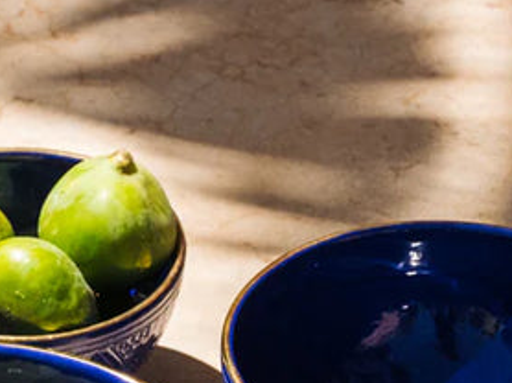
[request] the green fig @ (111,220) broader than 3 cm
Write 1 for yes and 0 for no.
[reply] 1
